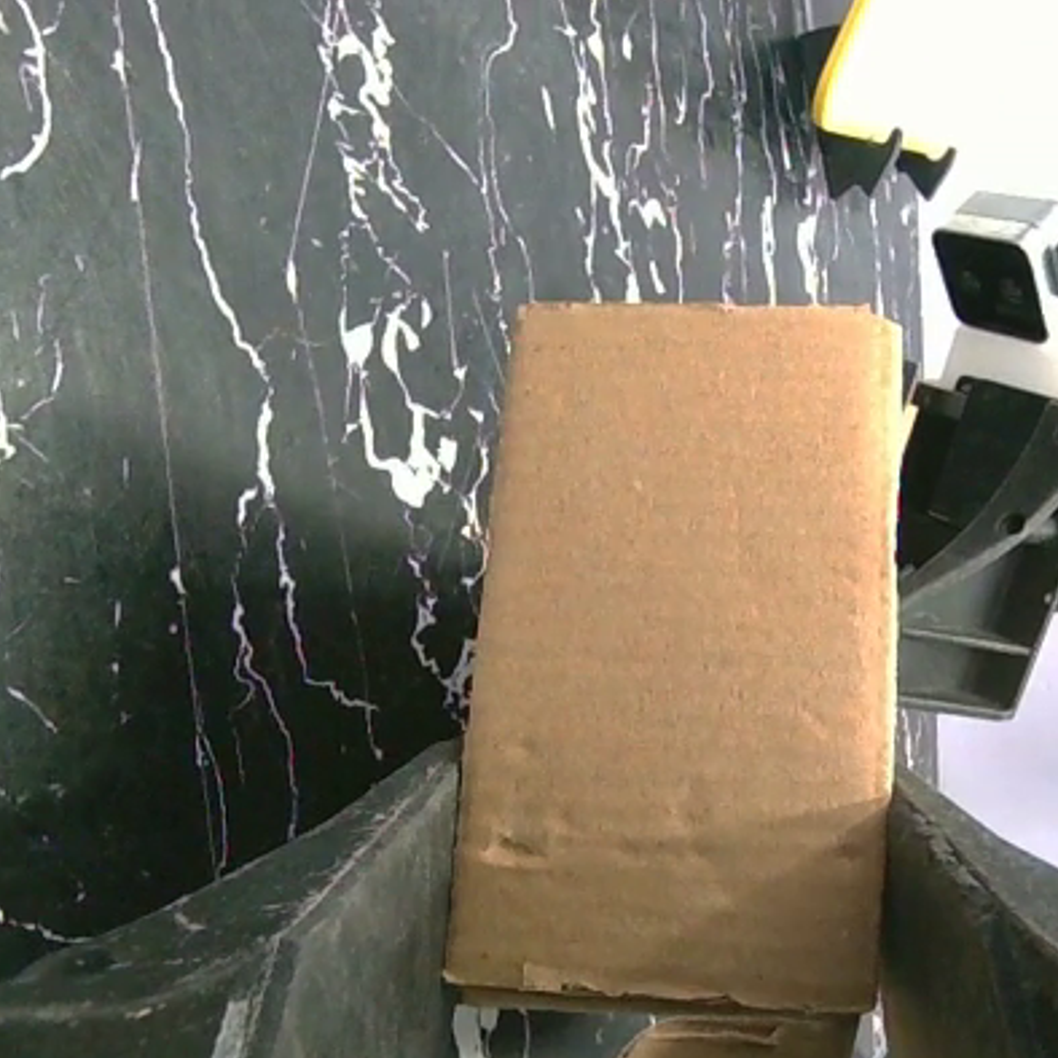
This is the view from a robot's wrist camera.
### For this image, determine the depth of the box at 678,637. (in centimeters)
Somewhere near 13.0 centimeters.

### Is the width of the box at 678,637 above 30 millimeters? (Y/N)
Y

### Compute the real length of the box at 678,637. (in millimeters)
It measures roughly 88 millimeters.

